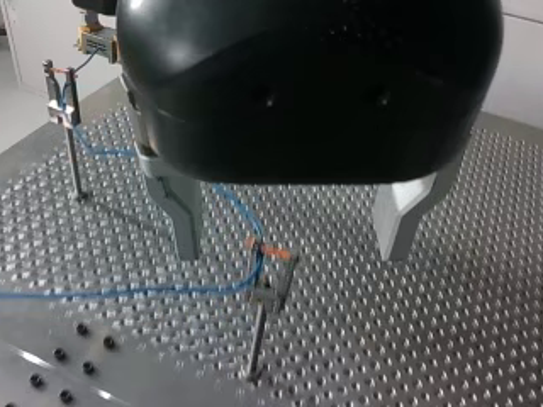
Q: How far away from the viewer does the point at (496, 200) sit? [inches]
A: 28.1 in
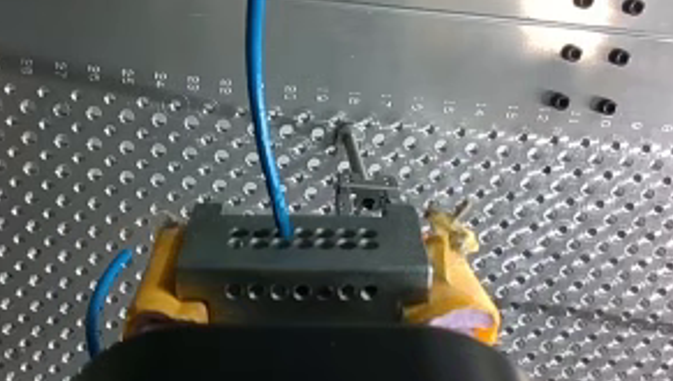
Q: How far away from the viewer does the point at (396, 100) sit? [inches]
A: 17.2 in
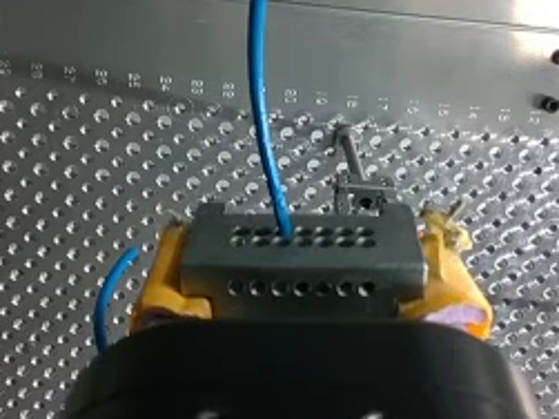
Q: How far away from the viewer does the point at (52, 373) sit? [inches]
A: 20.2 in
